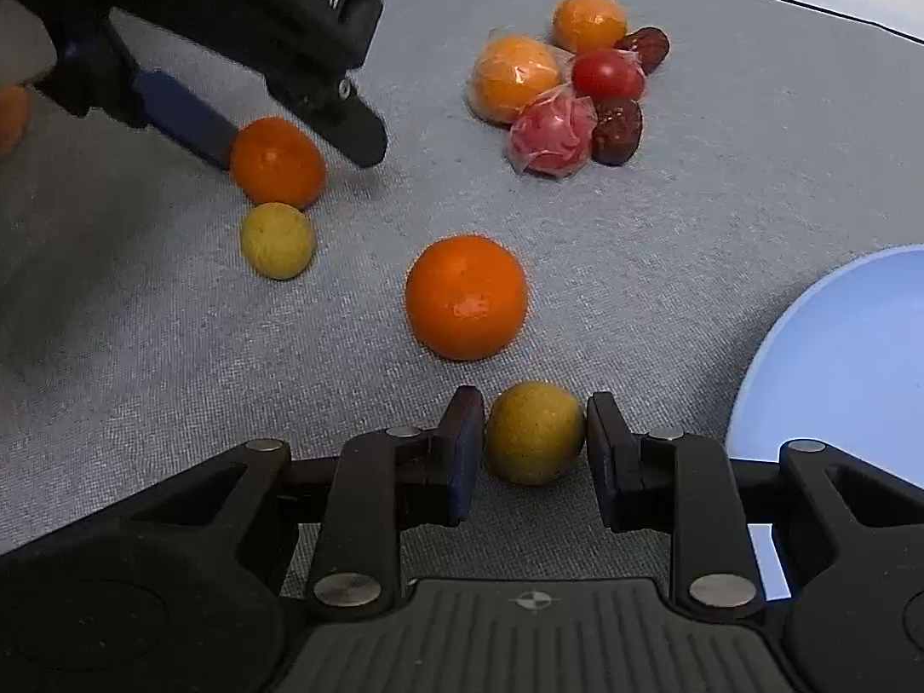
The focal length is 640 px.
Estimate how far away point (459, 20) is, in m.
0.343
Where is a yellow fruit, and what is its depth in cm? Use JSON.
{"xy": [533, 433], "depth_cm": 13.3}
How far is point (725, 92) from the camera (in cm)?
29.8
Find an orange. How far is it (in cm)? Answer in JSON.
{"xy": [279, 162], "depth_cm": 21.8}
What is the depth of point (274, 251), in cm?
20.5
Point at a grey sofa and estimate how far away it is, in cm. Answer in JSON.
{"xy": [712, 196], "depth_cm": 24.8}
